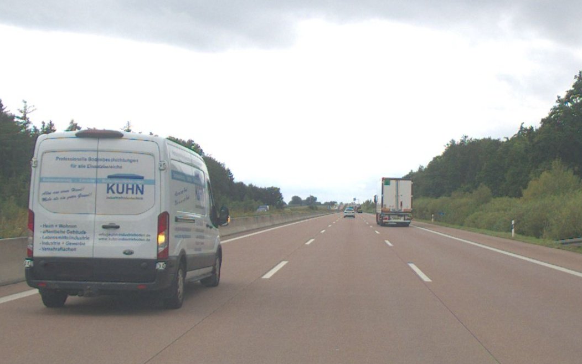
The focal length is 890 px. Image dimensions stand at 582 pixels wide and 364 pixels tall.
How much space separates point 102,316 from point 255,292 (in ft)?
17.7

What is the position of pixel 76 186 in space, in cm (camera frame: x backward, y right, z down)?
(-1035, -240, 6)

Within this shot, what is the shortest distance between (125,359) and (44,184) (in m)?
2.31

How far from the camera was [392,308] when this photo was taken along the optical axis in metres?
13.7

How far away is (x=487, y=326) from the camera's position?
11721 millimetres

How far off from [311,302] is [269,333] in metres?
3.68

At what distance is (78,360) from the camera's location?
9120 mm

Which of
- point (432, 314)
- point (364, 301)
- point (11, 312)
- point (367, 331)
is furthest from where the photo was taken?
point (364, 301)

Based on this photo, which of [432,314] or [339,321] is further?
[432,314]

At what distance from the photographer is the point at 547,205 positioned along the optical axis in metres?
58.9

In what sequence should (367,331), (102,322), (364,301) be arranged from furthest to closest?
(364,301) > (102,322) > (367,331)

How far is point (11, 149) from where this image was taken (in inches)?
409

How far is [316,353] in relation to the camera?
9.61 m

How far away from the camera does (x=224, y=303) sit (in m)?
14.3

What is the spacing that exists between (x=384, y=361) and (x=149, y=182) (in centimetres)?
400

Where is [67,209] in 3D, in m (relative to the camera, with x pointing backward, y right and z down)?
(-10.34, -2.50, 0.30)

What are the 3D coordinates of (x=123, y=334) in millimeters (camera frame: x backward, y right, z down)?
(-10967, -2003, 1755)

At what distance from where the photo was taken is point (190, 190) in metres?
14.4

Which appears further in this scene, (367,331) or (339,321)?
(339,321)

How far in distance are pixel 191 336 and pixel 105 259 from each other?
4.51 ft

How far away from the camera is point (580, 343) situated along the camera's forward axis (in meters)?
10.1

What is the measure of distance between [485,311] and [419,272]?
800 centimetres

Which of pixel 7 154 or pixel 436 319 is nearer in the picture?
pixel 7 154
